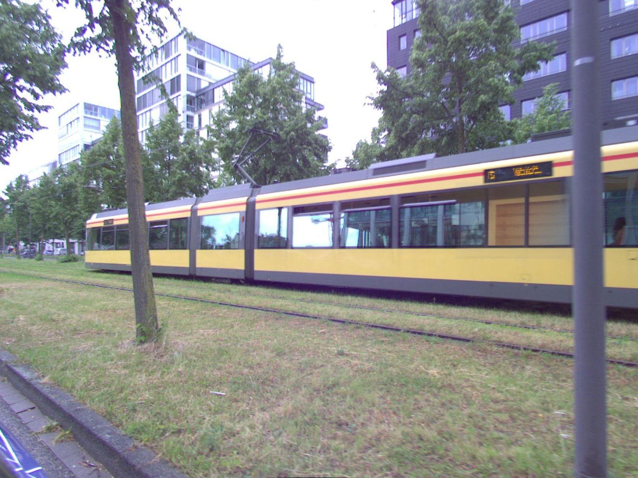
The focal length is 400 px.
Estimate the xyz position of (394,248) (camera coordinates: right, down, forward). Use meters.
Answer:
(1.79, 0.21, 9.49)

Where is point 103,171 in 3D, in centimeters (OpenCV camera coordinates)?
(-1659, -510, 3051)

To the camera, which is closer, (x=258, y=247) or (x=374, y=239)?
(x=374, y=239)

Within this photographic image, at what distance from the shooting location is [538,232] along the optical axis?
7.53 meters

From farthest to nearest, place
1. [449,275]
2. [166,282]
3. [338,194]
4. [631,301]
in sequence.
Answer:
[166,282], [338,194], [449,275], [631,301]

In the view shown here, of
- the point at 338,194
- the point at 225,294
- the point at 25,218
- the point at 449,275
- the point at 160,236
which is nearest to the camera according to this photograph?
the point at 449,275

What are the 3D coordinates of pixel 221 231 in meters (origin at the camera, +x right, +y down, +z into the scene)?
(-3.48, -0.25, 14.11)

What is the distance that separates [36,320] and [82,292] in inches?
239

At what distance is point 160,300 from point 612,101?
10228mm

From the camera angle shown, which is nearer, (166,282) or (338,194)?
(338,194)

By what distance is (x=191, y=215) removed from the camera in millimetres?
15267

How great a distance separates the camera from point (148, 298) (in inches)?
426

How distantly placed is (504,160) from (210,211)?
10180 millimetres

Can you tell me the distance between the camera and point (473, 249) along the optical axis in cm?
820

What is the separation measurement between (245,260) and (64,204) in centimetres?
3443

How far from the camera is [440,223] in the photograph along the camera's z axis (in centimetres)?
874

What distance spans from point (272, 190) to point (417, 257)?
218 inches

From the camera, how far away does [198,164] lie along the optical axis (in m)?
26.1

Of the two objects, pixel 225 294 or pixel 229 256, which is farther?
pixel 229 256

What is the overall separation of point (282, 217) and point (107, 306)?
526 cm

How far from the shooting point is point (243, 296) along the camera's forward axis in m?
10.8

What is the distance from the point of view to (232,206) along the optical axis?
44.8 ft

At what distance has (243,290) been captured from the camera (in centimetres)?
1209
